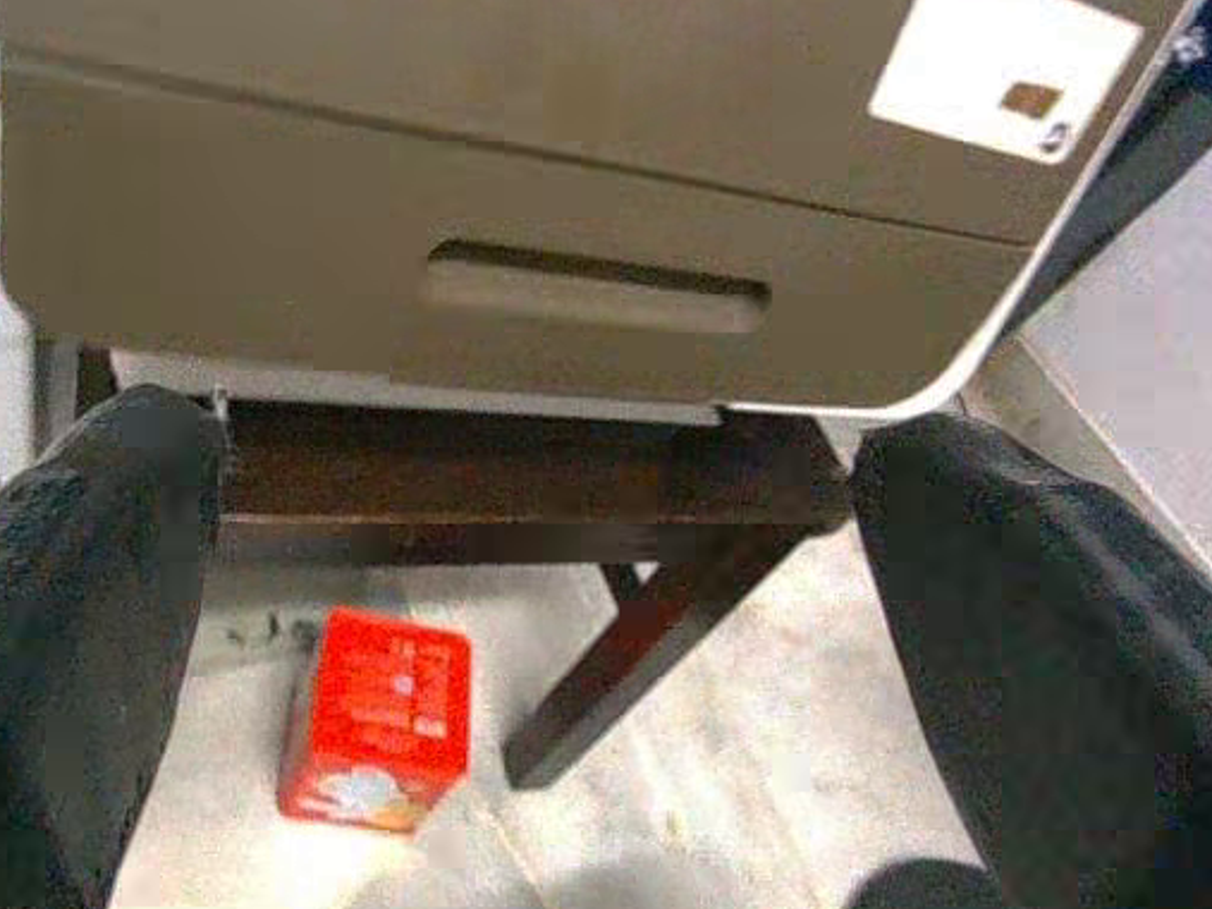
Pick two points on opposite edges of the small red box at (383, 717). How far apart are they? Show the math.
Actual size ≈ 15.7 cm
Endpoints: (362, 825), (403, 621)
Size in pixels = √((403 - 362)² + (825 - 621)²) = 208 px
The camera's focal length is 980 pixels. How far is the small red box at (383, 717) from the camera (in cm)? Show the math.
Depth = focal length × actual size / size in pixels = 980 × 15.7 / 208 = 74.0 cm
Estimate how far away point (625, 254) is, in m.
0.294
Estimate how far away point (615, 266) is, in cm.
31.6
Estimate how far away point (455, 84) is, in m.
0.248
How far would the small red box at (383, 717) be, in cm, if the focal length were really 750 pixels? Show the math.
Depth = focal length × actual size / size in pixels = 750 × 15.7 / 208 = 56.6 cm
